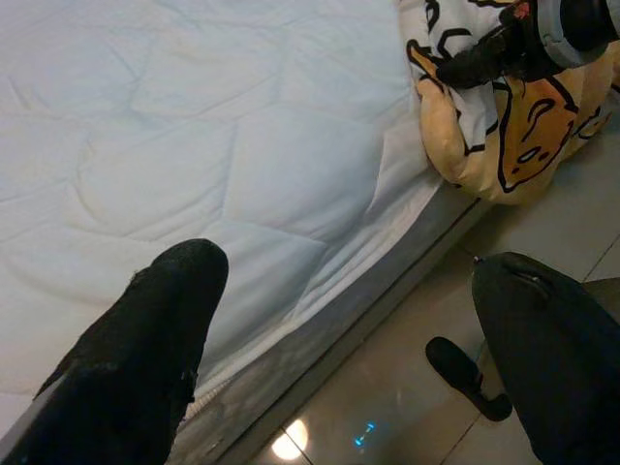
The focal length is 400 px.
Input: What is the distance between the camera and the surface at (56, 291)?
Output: Its depth is about 258 millimeters.
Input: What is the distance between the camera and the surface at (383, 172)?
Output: Its depth is about 325 millimeters.
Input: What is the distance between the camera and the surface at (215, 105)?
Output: Its depth is about 317 millimeters.
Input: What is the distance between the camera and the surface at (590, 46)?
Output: Its depth is about 250 millimeters.
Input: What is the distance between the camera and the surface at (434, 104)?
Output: Its depth is about 323 millimeters.
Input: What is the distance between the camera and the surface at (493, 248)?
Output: Its depth is about 882 millimeters.
